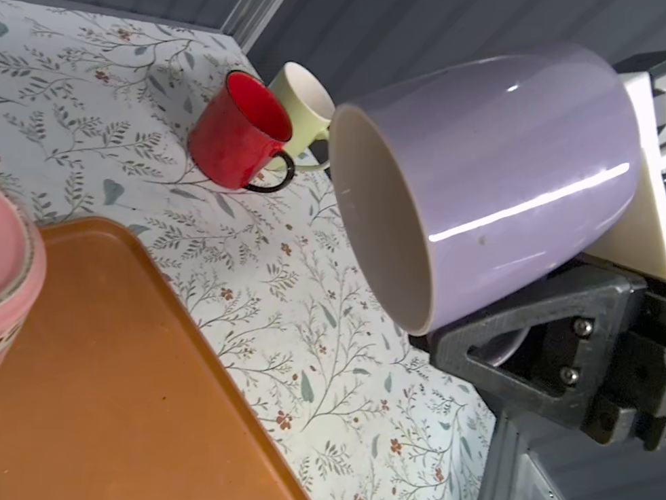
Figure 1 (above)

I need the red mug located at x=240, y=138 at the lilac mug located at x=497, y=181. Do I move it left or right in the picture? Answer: right
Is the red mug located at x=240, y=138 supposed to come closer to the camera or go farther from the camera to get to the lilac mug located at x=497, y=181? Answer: closer
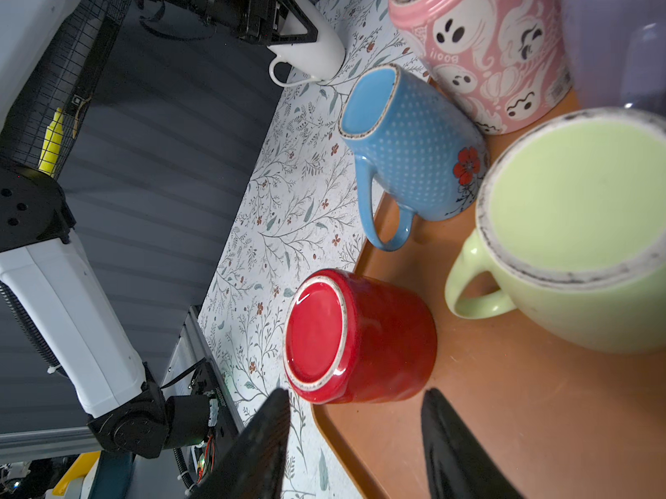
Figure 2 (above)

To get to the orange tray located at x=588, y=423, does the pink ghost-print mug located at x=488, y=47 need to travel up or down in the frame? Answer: down
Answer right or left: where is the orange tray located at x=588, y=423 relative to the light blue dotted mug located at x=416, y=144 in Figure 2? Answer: right
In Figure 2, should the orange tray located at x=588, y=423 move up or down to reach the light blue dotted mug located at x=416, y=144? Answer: up
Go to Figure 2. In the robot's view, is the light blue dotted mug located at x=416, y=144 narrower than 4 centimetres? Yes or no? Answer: no
